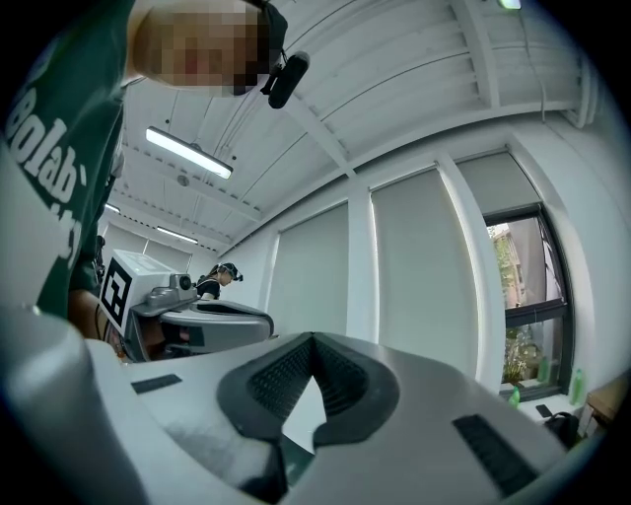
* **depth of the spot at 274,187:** 82.9 in
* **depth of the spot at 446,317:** 31.6 in
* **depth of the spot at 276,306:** 82.1 in
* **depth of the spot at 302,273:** 75.6 in
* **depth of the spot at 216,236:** 130.4 in
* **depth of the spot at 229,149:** 57.4 in
